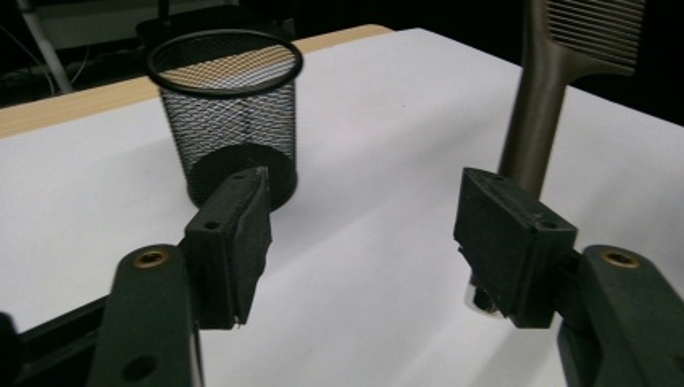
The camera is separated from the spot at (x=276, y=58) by 9 in.
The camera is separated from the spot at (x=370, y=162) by 12 in.
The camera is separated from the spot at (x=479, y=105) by 15 in.
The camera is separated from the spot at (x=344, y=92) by 15 in.
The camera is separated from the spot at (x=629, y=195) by 12 in.
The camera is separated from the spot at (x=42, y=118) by 14 in.
